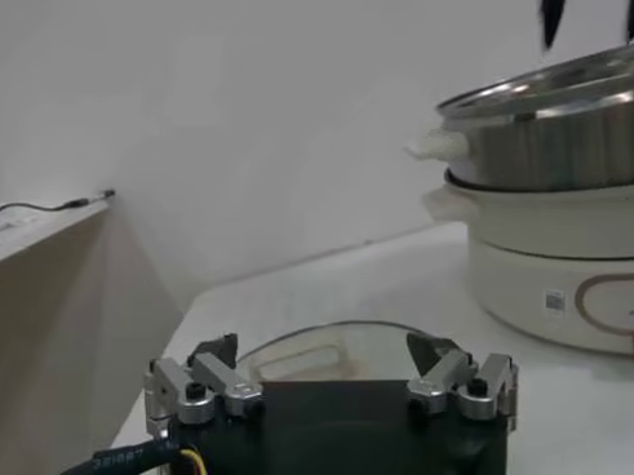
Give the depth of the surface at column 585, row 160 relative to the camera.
29.7 cm
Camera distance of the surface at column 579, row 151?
29.8 cm
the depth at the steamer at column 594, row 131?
28.7 cm
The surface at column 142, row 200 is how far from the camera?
73.7 cm
